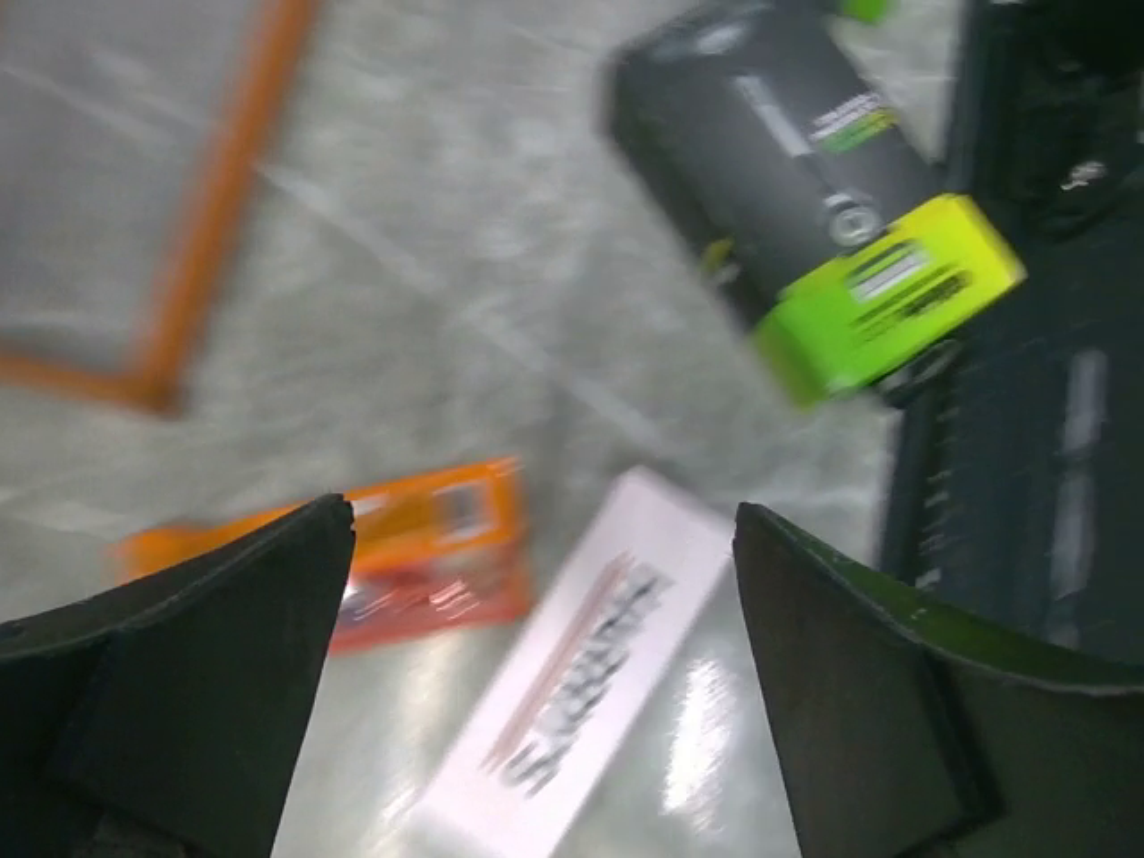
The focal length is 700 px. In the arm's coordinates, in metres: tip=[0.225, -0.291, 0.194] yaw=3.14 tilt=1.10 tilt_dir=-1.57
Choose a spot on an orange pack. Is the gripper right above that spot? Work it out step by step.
Orange pack: pixel (438, 553)
Going straight down, the gripper lands at: (560, 554)
Offset right in the picture ≈ -0.053 m
Offset up in the picture ≈ -0.001 m
Picture right, in the arm's axes = (cos(yaw), sin(yaw)) = (cos(3.14), sin(3.14)) = (-1.000, 0.002)
Picture up, in the arm's axes = (-sin(yaw), cos(yaw)) = (-0.002, -1.000)
Move = offset right · picture right + offset up · picture up = -0.053 · (-1.000, 0.002) + (-0.001) · (-0.002, -1.000) = (0.053, 0.001) m
New position = tip + move = (0.225, -0.291) + (0.053, 0.001) = (0.278, -0.290) m
Length of the move = √(0.053² + 0.001²) = 0.053 m
Lined up (within 0.02 m)? 0.053 ≥ 0.02, so no
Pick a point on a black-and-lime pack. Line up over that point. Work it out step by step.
Black-and-lime pack: pixel (780, 165)
Going straight down, the gripper lands at: (560, 554)
Offset right in the picture ≈ 0.095 m
Offset up in the picture ≈ 0.164 m
Picture right, in the arm's axes = (cos(yaw), sin(yaw)) = (cos(3.14), sin(3.14)) = (-1.000, 0.002)
Picture up, in the arm's axes = (-sin(yaw), cos(yaw)) = (-0.002, -1.000)
Move = offset right · picture right + offset up · picture up = 0.095 · (-1.000, 0.002) + 0.164 · (-0.002, -1.000) = (-0.095, -0.164) m
New position = tip + move = (0.225, -0.291) + (-0.095, -0.164) = (0.130, -0.455) m
Length of the move = √((-0.095)² + (-0.164)²) = 0.190 m
Lined up already (within 0.02 m)? 0.190 ≥ 0.02, so no
